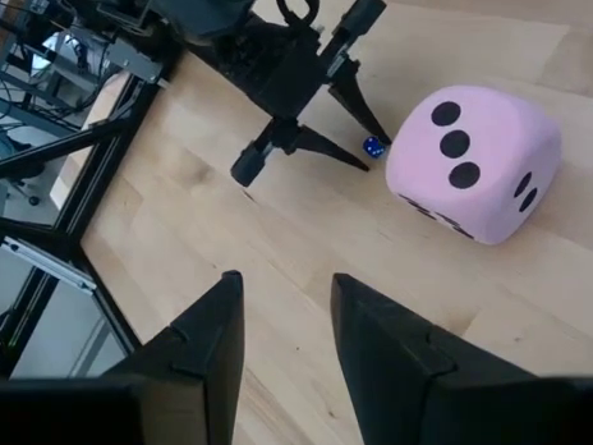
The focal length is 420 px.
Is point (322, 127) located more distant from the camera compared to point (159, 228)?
no

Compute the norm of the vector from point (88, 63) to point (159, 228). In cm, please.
229.5

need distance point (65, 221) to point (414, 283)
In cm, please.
57.4

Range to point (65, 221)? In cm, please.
65.3

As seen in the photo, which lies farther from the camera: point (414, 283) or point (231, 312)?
point (414, 283)

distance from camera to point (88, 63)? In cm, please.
233.7

